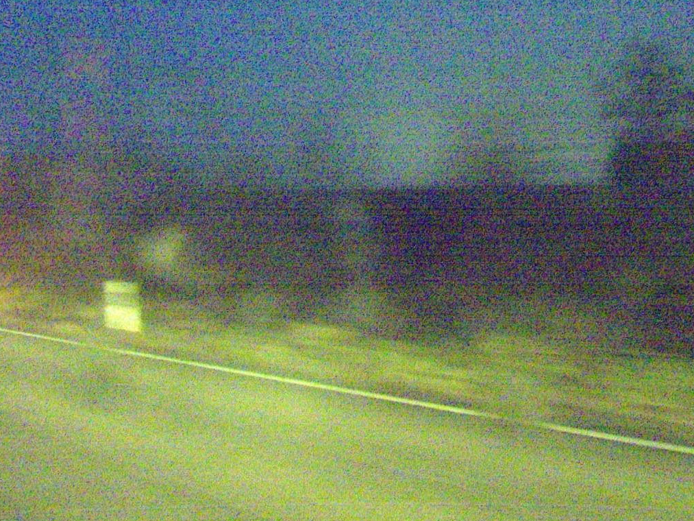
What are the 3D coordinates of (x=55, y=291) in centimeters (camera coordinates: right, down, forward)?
(-947, 96, 2314)

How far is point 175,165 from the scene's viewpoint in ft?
65.8

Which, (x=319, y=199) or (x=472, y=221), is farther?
(x=319, y=199)

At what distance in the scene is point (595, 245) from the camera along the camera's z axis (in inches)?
382

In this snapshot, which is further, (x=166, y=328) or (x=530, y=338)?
(x=166, y=328)

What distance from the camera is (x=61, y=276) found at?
23799mm

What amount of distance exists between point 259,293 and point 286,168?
2875 millimetres

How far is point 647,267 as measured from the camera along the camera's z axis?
9.19 m

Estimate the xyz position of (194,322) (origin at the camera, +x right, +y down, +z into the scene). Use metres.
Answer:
(-3.27, 1.31, 15.19)

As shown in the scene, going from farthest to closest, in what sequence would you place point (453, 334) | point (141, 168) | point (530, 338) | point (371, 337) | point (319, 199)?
point (141, 168) → point (319, 199) → point (371, 337) → point (453, 334) → point (530, 338)

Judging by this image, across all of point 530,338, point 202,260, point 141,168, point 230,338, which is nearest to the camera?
point 530,338

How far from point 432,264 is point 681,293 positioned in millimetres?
4037

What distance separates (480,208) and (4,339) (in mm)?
9185

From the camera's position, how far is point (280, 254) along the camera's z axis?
15425 mm

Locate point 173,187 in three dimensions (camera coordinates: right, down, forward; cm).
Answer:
(-483, -200, 1961)

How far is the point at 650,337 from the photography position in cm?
854

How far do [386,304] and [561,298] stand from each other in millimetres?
3442

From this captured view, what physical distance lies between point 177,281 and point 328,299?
21.5 feet

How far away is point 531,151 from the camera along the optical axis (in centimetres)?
1061

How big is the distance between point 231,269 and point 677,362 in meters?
11.8

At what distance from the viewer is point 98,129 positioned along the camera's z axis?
20.9 m

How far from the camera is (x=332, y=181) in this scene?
48.0 feet
